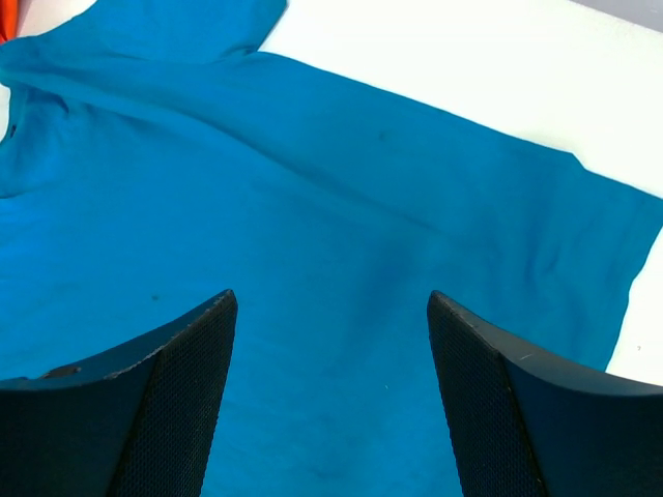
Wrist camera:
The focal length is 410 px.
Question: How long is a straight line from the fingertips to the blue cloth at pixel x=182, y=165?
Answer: 11.5 inches

